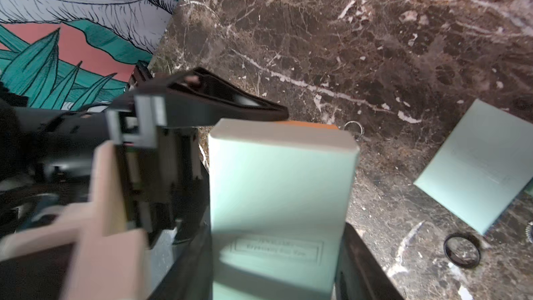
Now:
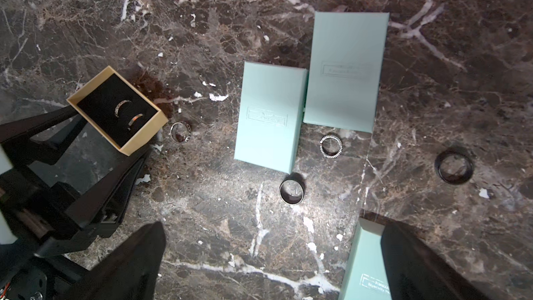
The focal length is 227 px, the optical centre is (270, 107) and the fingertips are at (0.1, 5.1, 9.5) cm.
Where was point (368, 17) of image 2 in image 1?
out of view
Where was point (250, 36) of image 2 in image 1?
[477, 75]
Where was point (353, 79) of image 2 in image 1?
out of view
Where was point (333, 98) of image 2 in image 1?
out of view
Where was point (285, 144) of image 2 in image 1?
[491, 203]
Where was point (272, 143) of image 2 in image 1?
[473, 194]
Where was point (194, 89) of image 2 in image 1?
[383, 100]
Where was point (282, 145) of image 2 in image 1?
[487, 202]
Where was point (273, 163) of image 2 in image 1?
[466, 215]
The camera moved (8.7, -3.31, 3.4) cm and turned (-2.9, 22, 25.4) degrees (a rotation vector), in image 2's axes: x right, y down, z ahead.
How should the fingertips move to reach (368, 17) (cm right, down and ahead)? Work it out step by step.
Same point in image 1: out of view, so can't triangulate
Estimated depth: about 16.1 cm
Right of the camera: about 7.0 cm
Down from the camera: about -5.9 cm
From the fingertips = (right, down, depth) - fingertips = (7.0, -5.9, 16.1) - (0.1, 5.1, 9.5) = (6.9, -11.0, 6.6) cm
Between the fingers? no
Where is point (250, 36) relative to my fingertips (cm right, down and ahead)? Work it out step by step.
Same point in image 1: (477, 75)
Lens distortion: small
Corrected for the turn = (477, 75) rotated by (2.9, -22, -25.4) degrees = (331, 18)
Parallax in x = 331 - 250 = 81 px
Pixels from centre = 331 - 270 = 61 px
Depth = (focal length * move right - pixels from centre * move ahead) / parallax = (227 * 8.7 - 61 * 3.4) / 81 = (1974.9 - 207.4) / 81 = 1767.5 / 81 = 21.8 cm
Right of the camera: about -1.9 cm
Down from the camera: about -6.3 cm
From the fingertips = (right, down, depth) - fingertips = (-1.9, -6.3, 21.8) - (0.1, 5.1, 9.5) = (-2.0, -11.4, 12.3) cm
Between the fingers? no
